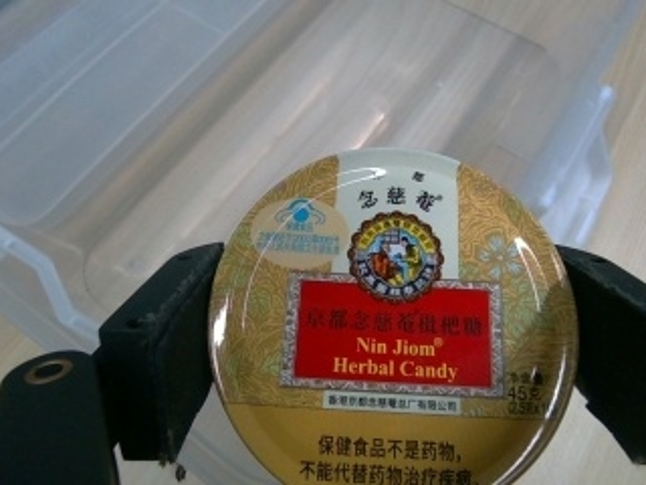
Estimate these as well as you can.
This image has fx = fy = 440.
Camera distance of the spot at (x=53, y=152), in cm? 28.0 cm
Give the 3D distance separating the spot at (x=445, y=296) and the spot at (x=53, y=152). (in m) 0.285 m
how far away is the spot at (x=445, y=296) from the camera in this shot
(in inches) 3.0 in
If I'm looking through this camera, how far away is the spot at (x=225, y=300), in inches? 3.1 in
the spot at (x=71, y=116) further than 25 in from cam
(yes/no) no
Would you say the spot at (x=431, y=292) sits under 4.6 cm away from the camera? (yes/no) no
